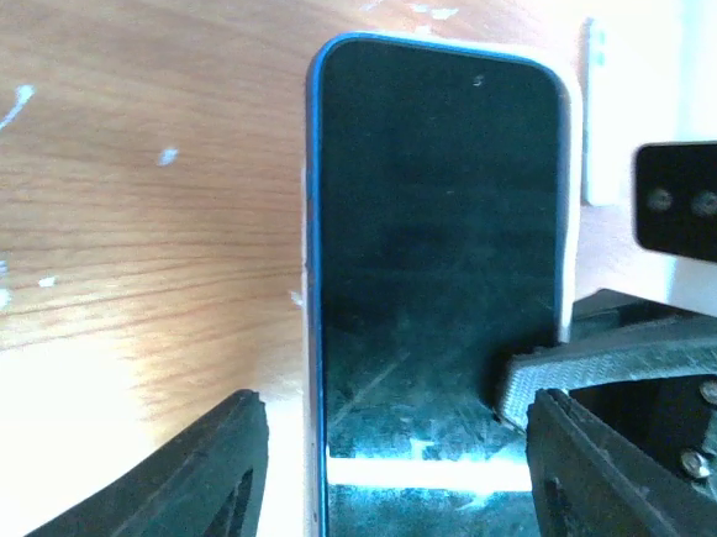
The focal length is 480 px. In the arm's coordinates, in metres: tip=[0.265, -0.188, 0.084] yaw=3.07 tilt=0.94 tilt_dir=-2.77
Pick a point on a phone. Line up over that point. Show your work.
Phone: at (442, 185)
Spot straight below the gripper: (191, 345)
Offset right in the picture ~ 0.027 m
Offset up in the picture ~ 0.046 m
Picture right, in the arm's axes = (cos(yaw), sin(yaw)) = (cos(3.07), sin(3.07)) = (-0.997, 0.072)
Picture up, in the arm's axes = (-sin(yaw), cos(yaw)) = (-0.072, -0.997)
Move = offset right * picture right + offset up * picture up = 0.027 * (-0.997, 0.072) + 0.046 * (-0.072, -0.997) = (-0.030, -0.044) m
Goal = tip + move = (0.265, -0.188) + (-0.030, -0.044) = (0.235, -0.232) m
Distance to move = sqrt((-0.030)**2 + (-0.044)**2) = 0.053 m
Lined up before the move (within 0.02 m)? 0.053 >= 0.02, so no
